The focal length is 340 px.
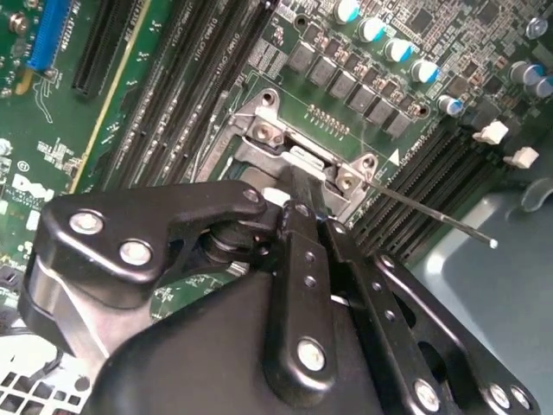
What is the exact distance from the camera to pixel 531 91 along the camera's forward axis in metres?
0.15

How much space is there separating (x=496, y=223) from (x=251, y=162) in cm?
12.6

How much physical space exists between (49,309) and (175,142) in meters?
0.10

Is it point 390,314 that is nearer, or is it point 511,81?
point 390,314

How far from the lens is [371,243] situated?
186mm

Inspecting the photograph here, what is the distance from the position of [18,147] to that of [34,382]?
0.601 ft

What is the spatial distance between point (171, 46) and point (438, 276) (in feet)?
0.57

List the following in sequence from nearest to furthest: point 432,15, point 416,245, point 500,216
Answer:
point 432,15, point 500,216, point 416,245

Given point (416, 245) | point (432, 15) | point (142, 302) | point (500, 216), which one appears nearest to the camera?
point (142, 302)

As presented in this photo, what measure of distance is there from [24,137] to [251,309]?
14.9 centimetres

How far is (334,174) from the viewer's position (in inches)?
6.56

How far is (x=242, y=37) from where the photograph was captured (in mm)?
138

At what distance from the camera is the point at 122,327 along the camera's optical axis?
0.211 feet

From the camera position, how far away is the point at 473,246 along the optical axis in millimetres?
175

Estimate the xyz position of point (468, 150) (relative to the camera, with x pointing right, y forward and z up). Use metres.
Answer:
(0.092, 0.161, 0.026)

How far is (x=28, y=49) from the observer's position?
128mm

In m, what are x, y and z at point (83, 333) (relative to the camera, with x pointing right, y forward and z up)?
(-0.036, 0.063, -0.024)

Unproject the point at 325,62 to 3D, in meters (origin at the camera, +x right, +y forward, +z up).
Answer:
(0.020, 0.138, 0.058)

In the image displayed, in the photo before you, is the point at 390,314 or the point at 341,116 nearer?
the point at 390,314

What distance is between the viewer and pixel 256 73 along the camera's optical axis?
146mm

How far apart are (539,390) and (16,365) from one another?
0.31 meters

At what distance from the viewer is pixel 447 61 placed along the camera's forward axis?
14.6 centimetres
